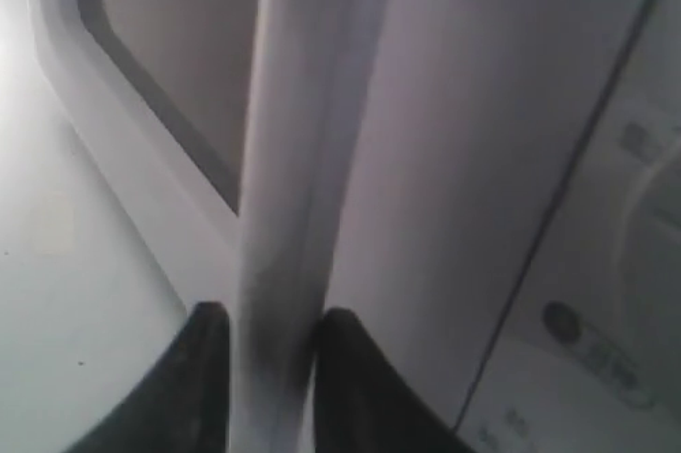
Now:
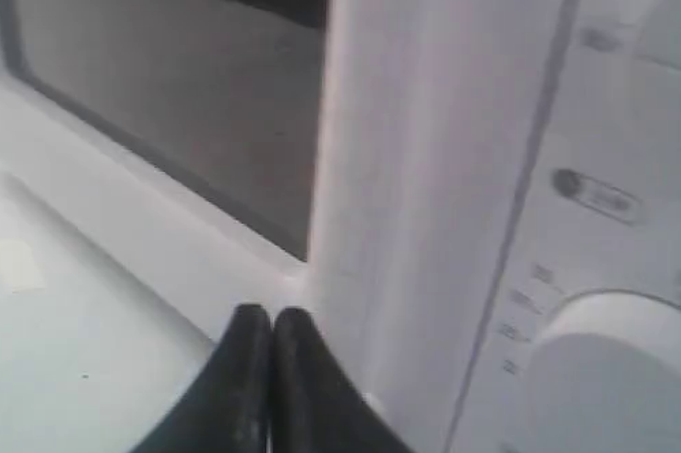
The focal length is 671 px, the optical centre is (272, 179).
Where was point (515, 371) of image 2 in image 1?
out of view
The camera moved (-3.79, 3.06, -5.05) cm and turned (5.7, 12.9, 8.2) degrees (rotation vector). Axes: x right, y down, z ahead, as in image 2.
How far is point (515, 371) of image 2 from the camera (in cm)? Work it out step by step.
Match in image 1: out of view, so can't triangulate
Depth ≈ 16.0 cm
